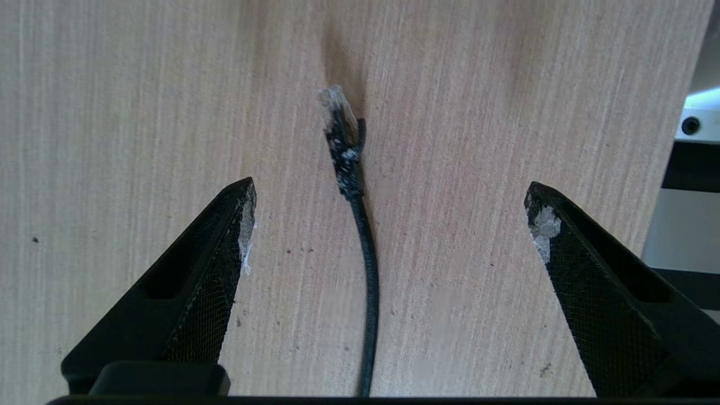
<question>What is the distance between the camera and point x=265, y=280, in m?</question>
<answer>0.159 m</answer>
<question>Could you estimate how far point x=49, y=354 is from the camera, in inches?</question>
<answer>6.7 in</answer>
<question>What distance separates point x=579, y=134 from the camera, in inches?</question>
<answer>5.6 in</answer>
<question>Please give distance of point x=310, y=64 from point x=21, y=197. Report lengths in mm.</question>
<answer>139 mm</answer>
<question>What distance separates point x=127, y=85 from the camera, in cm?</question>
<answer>15.0 cm</answer>
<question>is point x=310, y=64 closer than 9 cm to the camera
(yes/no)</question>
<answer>no</answer>
